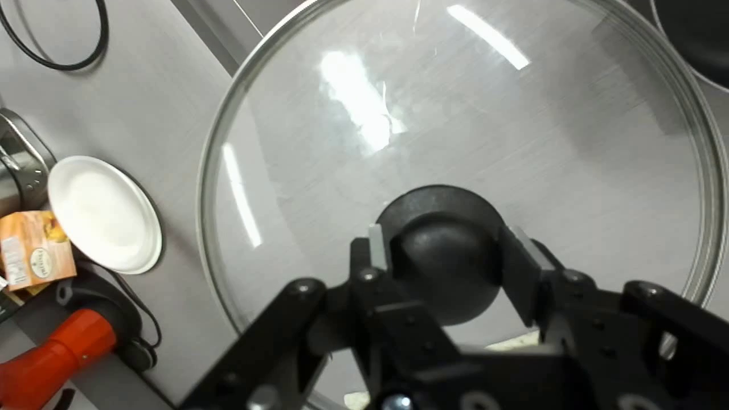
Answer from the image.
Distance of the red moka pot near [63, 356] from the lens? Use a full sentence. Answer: Relative to the camera, the red moka pot near [63, 356] sits at a depth of 80.1 centimeters.
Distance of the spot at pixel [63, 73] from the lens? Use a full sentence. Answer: Relative to the camera, the spot at pixel [63, 73] sits at a depth of 67.3 centimeters.
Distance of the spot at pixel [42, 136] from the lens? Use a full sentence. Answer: Relative to the camera, the spot at pixel [42, 136] sits at a depth of 74.8 centimeters.
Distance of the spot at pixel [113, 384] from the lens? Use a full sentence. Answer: Relative to the camera, the spot at pixel [113, 384] sits at a depth of 94.4 centimeters.
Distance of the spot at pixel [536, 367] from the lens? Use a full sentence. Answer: Relative to the camera, the spot at pixel [536, 367] sits at a depth of 9.3 centimeters.
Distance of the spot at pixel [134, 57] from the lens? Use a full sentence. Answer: Relative to the camera, the spot at pixel [134, 57] sits at a depth of 62.1 centimeters.
